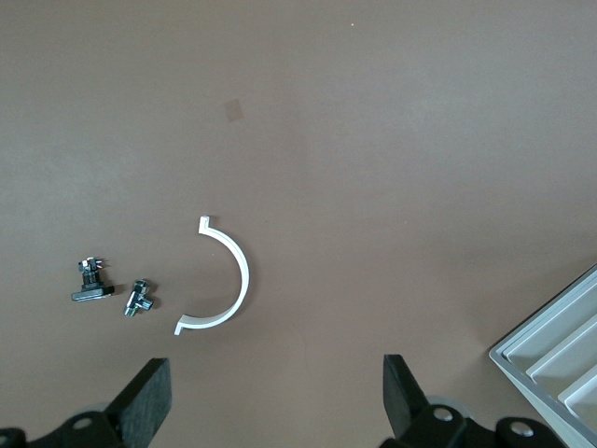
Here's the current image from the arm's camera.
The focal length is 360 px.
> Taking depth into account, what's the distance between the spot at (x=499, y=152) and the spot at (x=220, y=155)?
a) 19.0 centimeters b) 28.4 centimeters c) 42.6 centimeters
c)
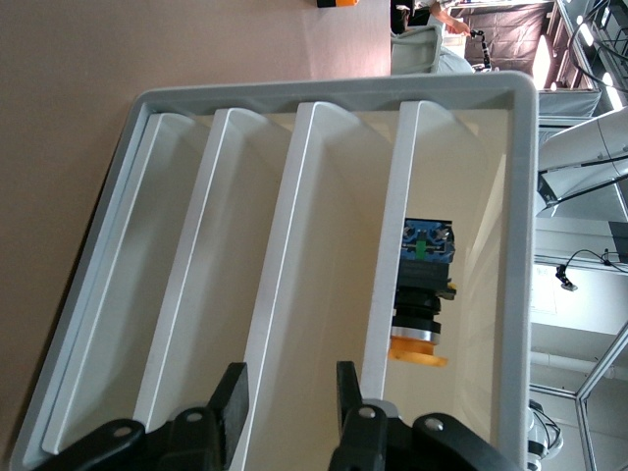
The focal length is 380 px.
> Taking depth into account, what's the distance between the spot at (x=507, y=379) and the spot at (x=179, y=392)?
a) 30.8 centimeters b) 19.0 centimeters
b)
